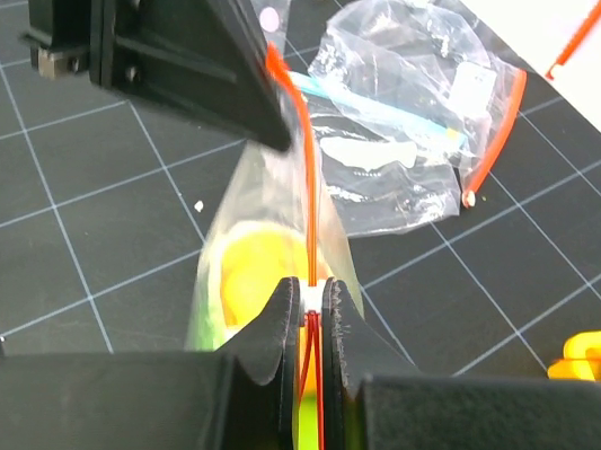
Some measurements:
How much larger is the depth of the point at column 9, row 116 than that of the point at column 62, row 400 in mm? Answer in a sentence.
Relative to the point at column 62, row 400, the point at column 9, row 116 is further back by 442 millimeters.
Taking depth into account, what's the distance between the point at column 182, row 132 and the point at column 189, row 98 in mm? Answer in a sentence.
Taking depth into account, the point at column 182, row 132 and the point at column 189, row 98 are 310 millimeters apart.
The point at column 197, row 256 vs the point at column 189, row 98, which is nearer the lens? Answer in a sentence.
In the depth comparison of the point at column 197, row 256 and the point at column 189, row 98, the closer one is the point at column 189, row 98.
